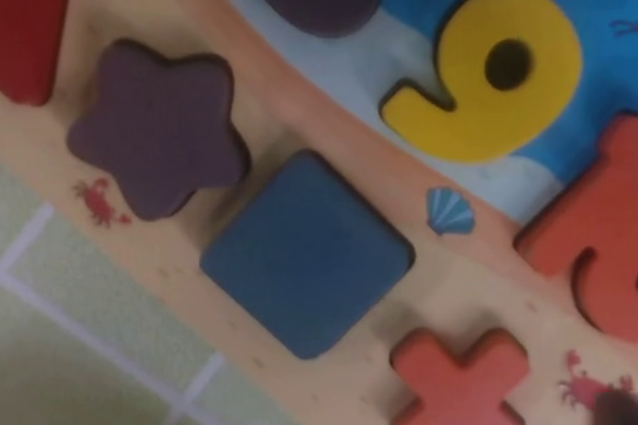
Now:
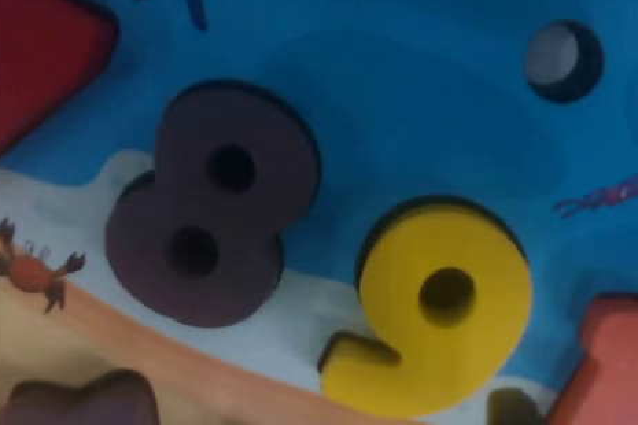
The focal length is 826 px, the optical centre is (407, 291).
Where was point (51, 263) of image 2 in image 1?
out of view
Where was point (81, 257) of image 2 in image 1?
out of view
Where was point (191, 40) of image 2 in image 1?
out of view
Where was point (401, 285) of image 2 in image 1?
[477, 42]
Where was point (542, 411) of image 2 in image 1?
[546, 199]
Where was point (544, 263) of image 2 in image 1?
[588, 70]
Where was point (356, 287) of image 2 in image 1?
[434, 41]
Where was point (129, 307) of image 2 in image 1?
[238, 1]
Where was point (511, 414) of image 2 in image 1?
on the gripper
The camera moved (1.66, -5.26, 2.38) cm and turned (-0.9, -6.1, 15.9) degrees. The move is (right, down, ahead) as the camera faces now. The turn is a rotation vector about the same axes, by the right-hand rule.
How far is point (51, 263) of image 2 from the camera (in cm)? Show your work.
In image 1: out of view, so can't triangulate
Depth ≈ 13.8 cm
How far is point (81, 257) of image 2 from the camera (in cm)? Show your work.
In image 1: out of view, so can't triangulate
Depth ≈ 13.8 cm
